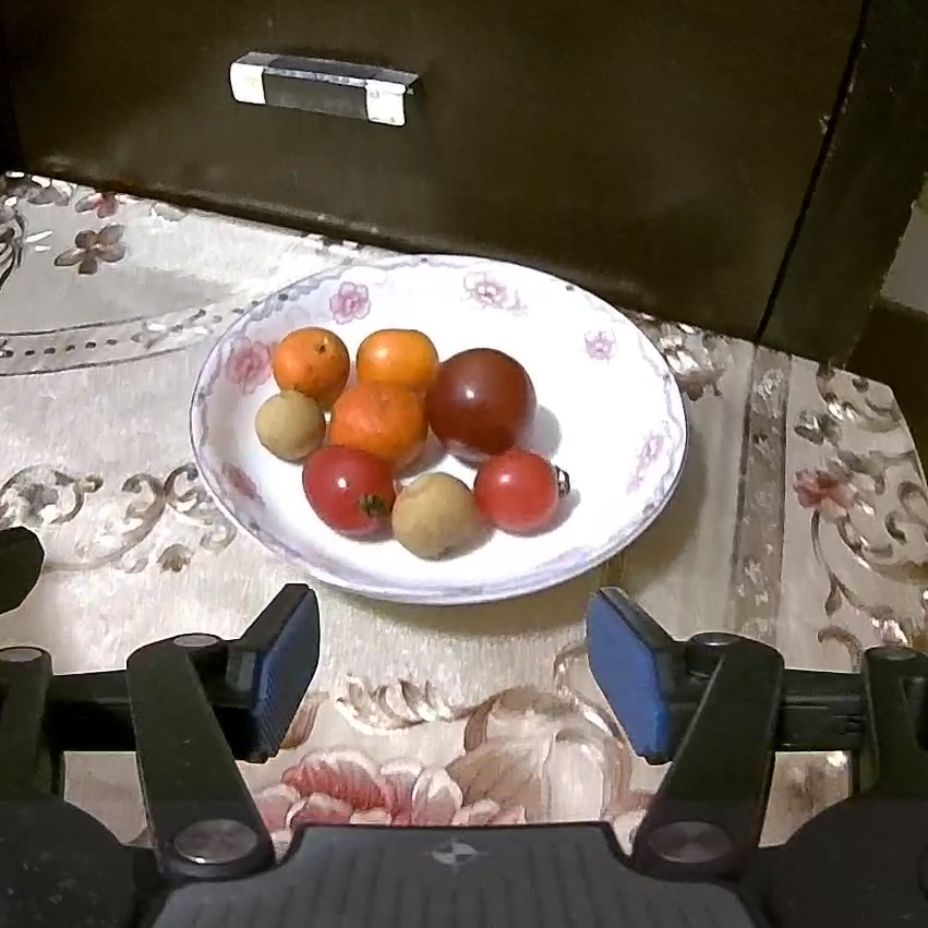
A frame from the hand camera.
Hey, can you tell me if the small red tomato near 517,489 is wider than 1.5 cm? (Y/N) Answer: Y.
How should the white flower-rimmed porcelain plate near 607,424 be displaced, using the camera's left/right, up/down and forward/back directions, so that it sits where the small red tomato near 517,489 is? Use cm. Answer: 3.8 cm to the left, 2.0 cm down, 4.3 cm back.
